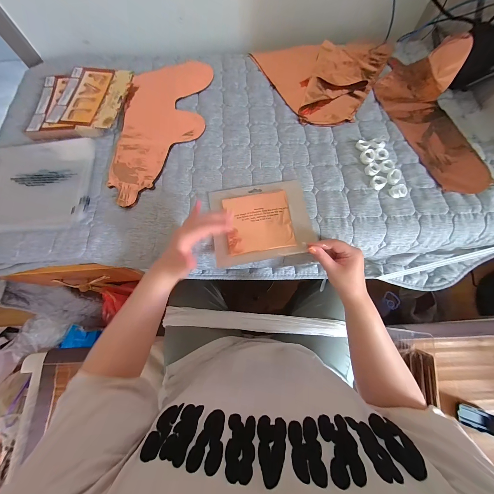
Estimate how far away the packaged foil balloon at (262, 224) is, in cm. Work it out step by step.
Edges: (213, 238), (311, 223)
Actual size: about 19.9 cm
Size in the image = sqrt((311 - 213)^2 + (238 - 223)^2) = 99 px
Focal length: about 210 px
Distance from the camera = focal length * actual size / size in the image = 210 * 19.9 / 99 = 42.2 cm
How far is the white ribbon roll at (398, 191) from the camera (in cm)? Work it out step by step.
Edges: (388, 191), (407, 191)
Actual size: about 4.0 cm
Size in the image = 407 - 388 = 19 px
Distance from the camera = focal length * actual size / size in the image = 210 * 4.0 / 19 = 44.2 cm
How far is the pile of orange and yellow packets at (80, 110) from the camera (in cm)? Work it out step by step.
Edges: (27, 135), (133, 73)
Actual size: about 30.4 cm
Size in the image = sqrt((133 - 27)^2 + (135 - 73)^2) = 123 px
Distance from the camera = focal length * actual size / size in the image = 210 * 30.4 / 123 = 51.9 cm
